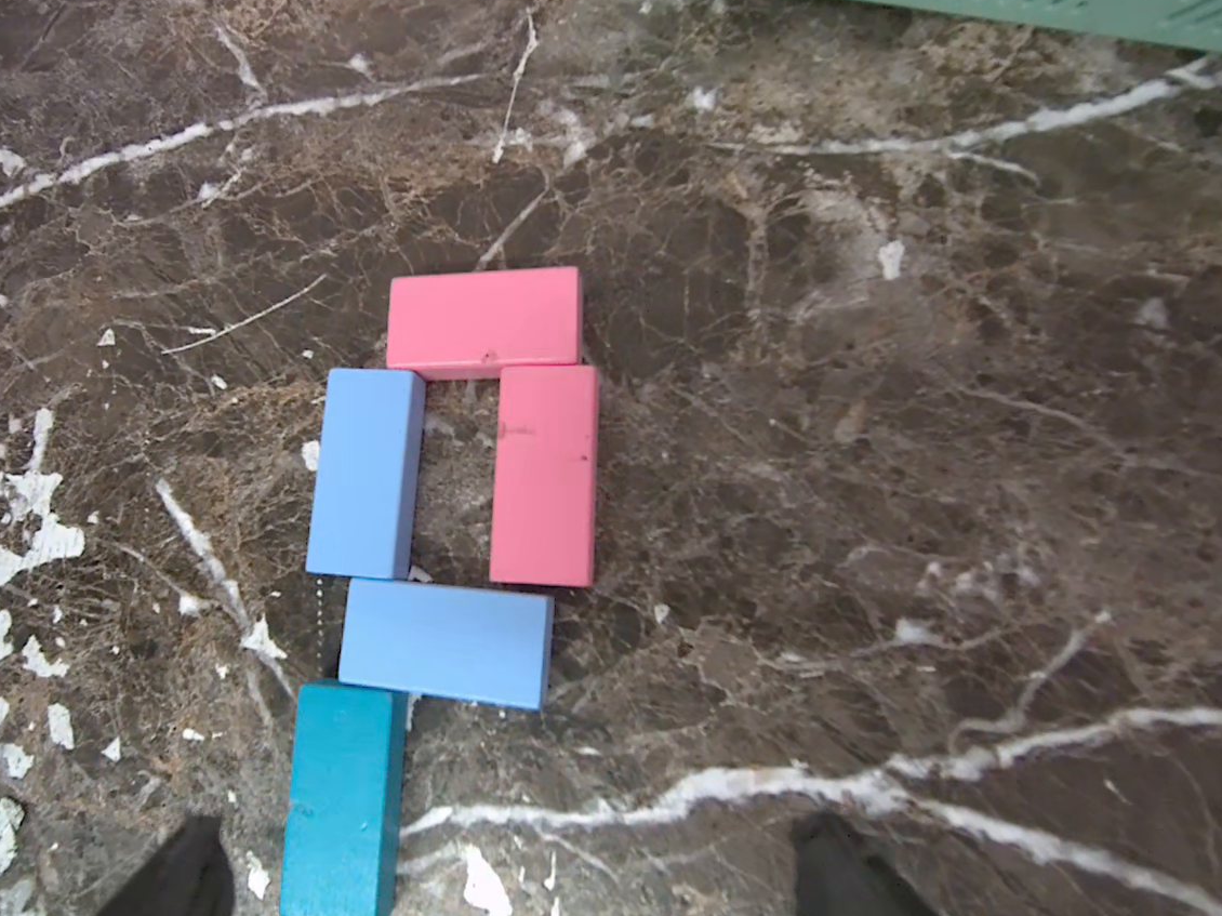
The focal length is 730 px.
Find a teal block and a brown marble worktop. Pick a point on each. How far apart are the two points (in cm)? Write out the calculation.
Teal block: pixel (343, 802), depth ≈ 20.8 cm
Brown marble worktop: pixel (934, 356), depth ≈ 21.0 cm
Difference in the image plane ≈ 20.8 cm
Depth difference = 21.0 − 20.8 = 0.2 cm
Total distance = √(difference in the image plane² + depth difference²) = √(20.8² + 0.2²) = 20.8 cm
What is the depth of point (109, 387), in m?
0.267
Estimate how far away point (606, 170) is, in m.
0.241
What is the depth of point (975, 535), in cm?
20.0
